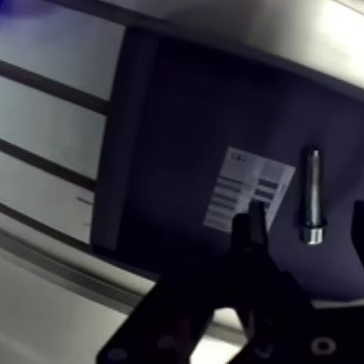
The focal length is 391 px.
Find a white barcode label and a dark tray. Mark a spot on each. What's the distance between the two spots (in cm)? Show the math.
White barcode label: at (245, 189), depth ≈ 20.5 cm
Dark tray: at (170, 104), depth ≈ 18.7 cm
Difference across the image ≈ 5.6 cm
Depth difference = 20.5 - 18.7 = 1.8 cm
Distance = √(difference across the image² + depth difference²) = √(5.6² + 1.8²) = 5.9 cm
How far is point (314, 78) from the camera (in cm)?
16.0
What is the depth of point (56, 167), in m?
0.22
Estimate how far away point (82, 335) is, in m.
0.27
